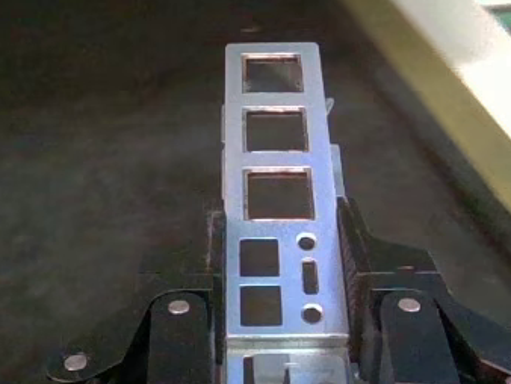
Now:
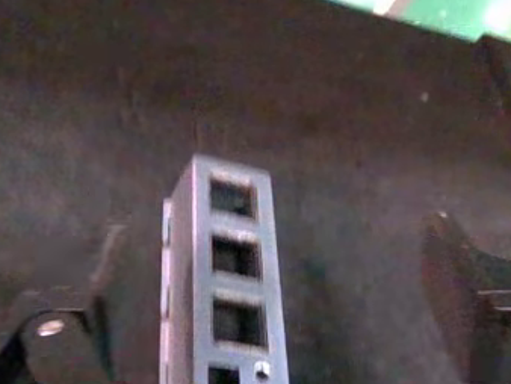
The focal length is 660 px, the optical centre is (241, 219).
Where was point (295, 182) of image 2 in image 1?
[168, 128]
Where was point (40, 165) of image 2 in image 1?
out of view
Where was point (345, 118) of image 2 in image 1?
[191, 67]
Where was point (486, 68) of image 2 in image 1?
out of view
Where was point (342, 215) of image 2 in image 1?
[211, 141]
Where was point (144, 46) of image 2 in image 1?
[12, 61]
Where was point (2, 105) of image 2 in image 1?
out of view
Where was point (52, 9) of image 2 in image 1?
out of view
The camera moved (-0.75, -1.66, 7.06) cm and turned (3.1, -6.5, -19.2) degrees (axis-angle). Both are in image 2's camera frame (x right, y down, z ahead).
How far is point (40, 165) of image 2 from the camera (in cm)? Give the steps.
Match in image 1: out of view, so can't triangulate
Depth ≈ 21.6 cm
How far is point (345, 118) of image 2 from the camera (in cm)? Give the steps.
Match in image 1: (191, 67)
Lens distortion: small
With the camera's turn undone = (191, 67) rotated by (-3.1, 6.5, 19.2) degrees = (311, 108)
Parallax in x = 311 - 345 = -34 px
Pixels from centre = 311 - 241 = 70 px
Depth = (focal length · move right - pixels from centre · move ahead) / parallax = (660 · (-0.75) - 70 · 7.06) / (-34) = (-495 - 494.2) / (-34) = -989.2 / (-34) = 29.1 cm
